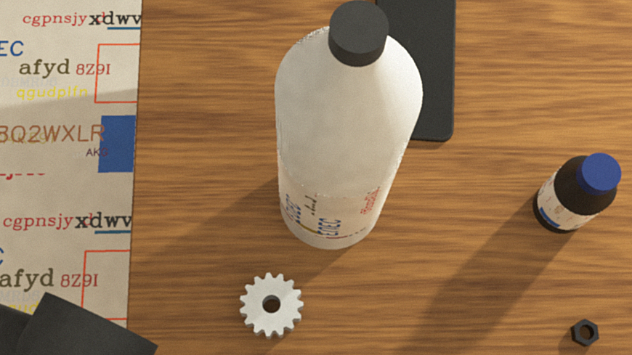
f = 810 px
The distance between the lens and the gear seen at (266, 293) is 65 cm.
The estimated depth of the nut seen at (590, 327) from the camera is 67 cm.
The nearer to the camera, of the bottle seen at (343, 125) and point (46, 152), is the bottle seen at (343, 125).
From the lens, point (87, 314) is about 38 cm away.
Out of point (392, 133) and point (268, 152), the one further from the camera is point (268, 152).
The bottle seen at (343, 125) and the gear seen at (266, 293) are 25 cm apart.
